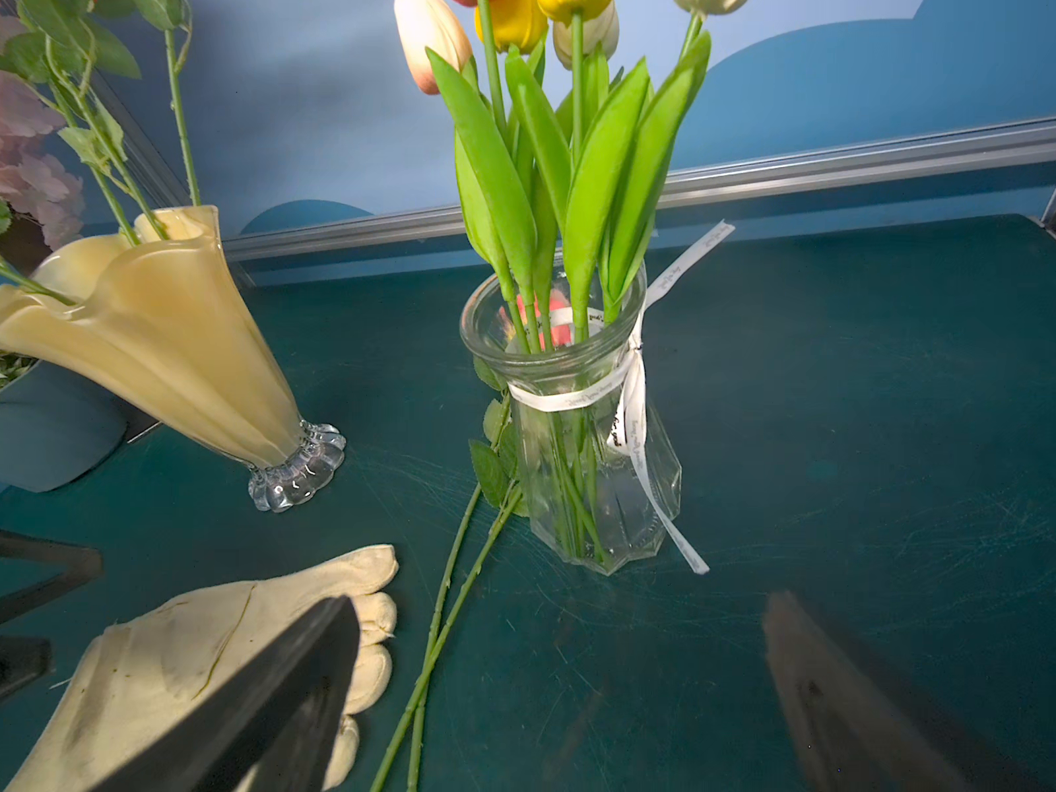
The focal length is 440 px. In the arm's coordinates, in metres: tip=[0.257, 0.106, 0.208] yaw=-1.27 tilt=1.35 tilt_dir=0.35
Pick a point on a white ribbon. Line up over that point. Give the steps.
White ribbon: at (629, 433)
Where the gripper would land: below the picture
Offset right in the picture: about 0.022 m
Offset up in the picture: about 0.120 m
Picture right, in the arm's axes = (cos(yaw), sin(yaw)) = (cos(-1.27), sin(-1.27)) = (0.296, -0.955)
Picture up, in the arm's axes = (-sin(yaw), cos(yaw)) = (0.955, 0.296)
Move = offset right * picture right + offset up * picture up = 0.022 * (0.296, -0.955) + 0.120 * (0.955, 0.296) = (0.121, 0.015) m
Target = tip + move = (0.257, 0.106) + (0.121, 0.015) = (0.378, 0.121) m
Length of the move = sqrt(0.121^2 + 0.015^2) = 0.122 m
Lined up to begin with (within 0.02 m)? 0.122 >= 0.02, so no
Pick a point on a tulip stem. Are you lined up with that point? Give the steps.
Tulip stem: at (576, 56)
Where the gripper would land: below the picture
Offset right in the picture: about 0.026 m
Offset up in the picture: about 0.184 m
Picture right, in the arm's axes = (cos(yaw), sin(yaw)) = (cos(-1.27), sin(-1.27)) = (0.296, -0.955)
Picture up, in the arm's axes = (-sin(yaw), cos(yaw)) = (0.955, 0.296)
Move = offset right * picture right + offset up * picture up = 0.026 * (0.296, -0.955) + 0.184 * (0.955, 0.296) = (0.183, 0.030) m
Target = tip + move = (0.257, 0.106) + (0.183, 0.030) = (0.440, 0.136) m
Length of the move = sqrt(0.183^2 + 0.030^2) = 0.185 m
Lined up (within 0.02 m)? 0.185 >= 0.02, so no
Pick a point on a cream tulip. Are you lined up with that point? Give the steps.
Cream tulip: at (418, 28)
Where the gripper would land: below the picture
Offset right in the picture: about -0.048 m
Offset up in the picture: about 0.230 m
Picture right, in the arm's axes = (cos(yaw), sin(yaw)) = (cos(-1.27), sin(-1.27)) = (0.296, -0.955)
Picture up, in the arm's axes = (-sin(yaw), cos(yaw)) = (0.955, 0.296)
Move = offset right * picture right + offset up * picture up = -0.048 * (0.296, -0.955) + 0.230 * (0.955, 0.296) = (0.205, 0.114) m
Target = tip + move = (0.257, 0.106) + (0.205, 0.114) = (0.462, 0.220) m
Length of the move = sqrt(0.205^2 + 0.114^2) = 0.235 m
Lined up (within 0.02 m)? 0.235 >= 0.02, so no
